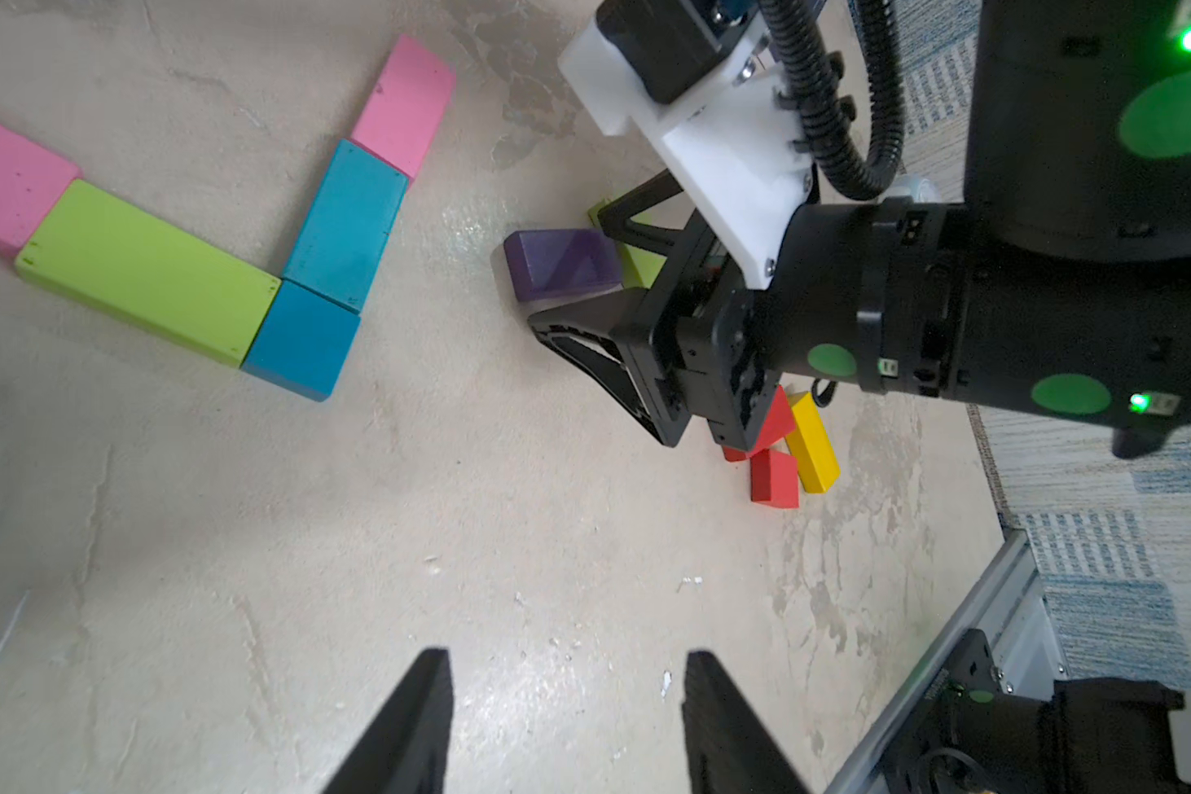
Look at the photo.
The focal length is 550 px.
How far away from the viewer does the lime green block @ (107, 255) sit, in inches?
6.3 inches
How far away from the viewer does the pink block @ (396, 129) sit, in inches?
8.9 inches
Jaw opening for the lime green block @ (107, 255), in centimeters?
3.0 centimeters
